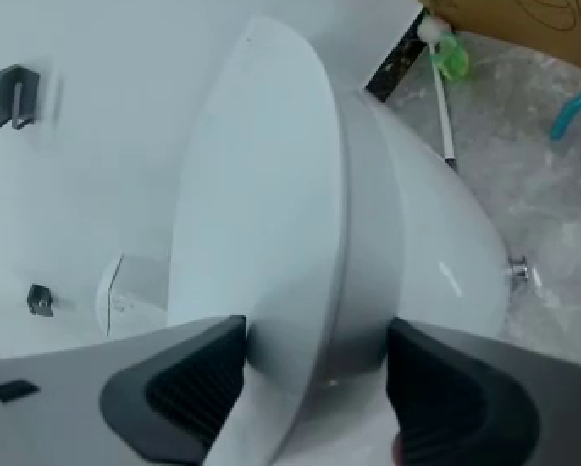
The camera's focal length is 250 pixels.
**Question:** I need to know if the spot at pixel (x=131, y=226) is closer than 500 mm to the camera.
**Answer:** no

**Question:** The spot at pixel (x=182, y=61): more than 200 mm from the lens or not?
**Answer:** yes

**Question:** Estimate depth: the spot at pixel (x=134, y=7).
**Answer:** About 444 mm from the camera.

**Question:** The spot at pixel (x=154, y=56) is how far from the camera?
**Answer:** Looks like 546 mm.

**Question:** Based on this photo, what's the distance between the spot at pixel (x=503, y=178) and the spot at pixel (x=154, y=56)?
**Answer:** It comes to 883 mm.

